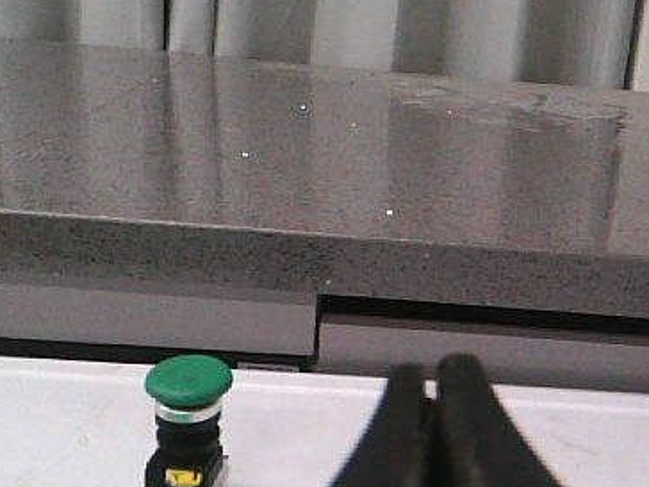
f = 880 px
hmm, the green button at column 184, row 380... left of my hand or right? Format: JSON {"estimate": "left"}
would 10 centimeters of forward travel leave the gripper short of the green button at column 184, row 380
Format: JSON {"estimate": true}
